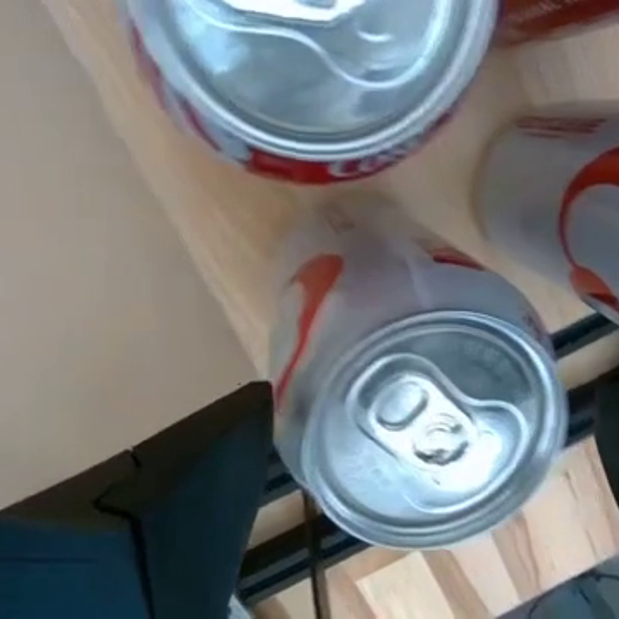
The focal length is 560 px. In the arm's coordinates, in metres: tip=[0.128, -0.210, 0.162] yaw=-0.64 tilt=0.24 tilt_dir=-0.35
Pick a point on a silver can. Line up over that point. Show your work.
Silver can: pixel (420, 413)
Where the gripper would land: (435, 401)
Gap right in the picture ≈ -0.003 m
Gap up in the picture ≈ -0.002 m
Picture right, in the arm's axes = (cos(yaw), sin(yaw)) = (cos(-0.64), sin(-0.64)) = (0.802, -0.597)
Picture up, in the arm's axes = (-sin(yaw), cos(yaw)) = (0.597, 0.802)
Move = gap right * picture right + gap up * picture up = -0.003 * (0.802, -0.597) + (-0.002) * (0.597, 0.802) = (-0.004, 0.000) m
New position = tip + move = (0.128, -0.210) + (-0.004, 0.000) = (0.124, -0.210) m
Length of the move = sqrt((-0.004)^2 + 0.000^2) = 0.004 m
Lined up to begin with (within 0.02 m)? 0.004 < 0.02, so yes
